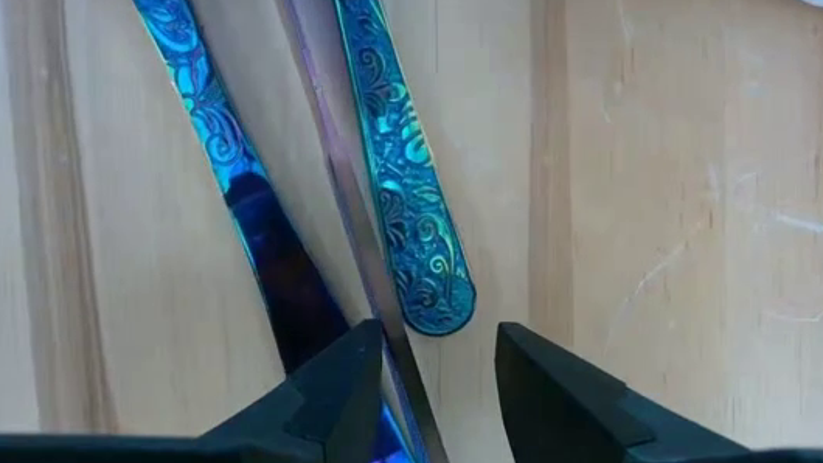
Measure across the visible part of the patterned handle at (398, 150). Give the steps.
True size ≈ 1.4 cm
Endpoints: (368, 160), (426, 143)
Size in pixels = √((426 - 368)² + (160 - 143)²) = 60 px
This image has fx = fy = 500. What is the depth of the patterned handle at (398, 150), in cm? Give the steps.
Distance from the camera = focal length · true size / size in pixels = 500 · 1.4 / 60 = 11.7 cm
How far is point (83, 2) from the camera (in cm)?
11.0
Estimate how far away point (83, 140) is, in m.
0.111
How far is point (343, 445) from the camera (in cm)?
6.7
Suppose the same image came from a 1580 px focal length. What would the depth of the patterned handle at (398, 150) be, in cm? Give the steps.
Distance from the camera = focal length · true size / size in pixels = 1580 · 1.4 / 60 = 36.9 cm
